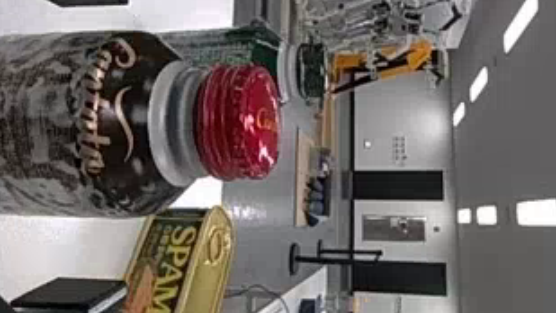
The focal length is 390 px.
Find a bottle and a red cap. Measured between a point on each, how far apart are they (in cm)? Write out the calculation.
Bottle: pixel (117, 123), depth ≈ 11.2 cm
Red cap: pixel (238, 121), depth ≈ 11.7 cm
Offset across the image ≈ 3.4 cm
Depth offset = 11.7 - 11.2 = 0.5 cm
Total distance = √(offset across the image² + depth offset²) = √(3.4² + 0.5²) = 3.4 cm
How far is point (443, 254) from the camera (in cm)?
698.8
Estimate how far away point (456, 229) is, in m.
6.99
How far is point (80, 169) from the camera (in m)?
0.11
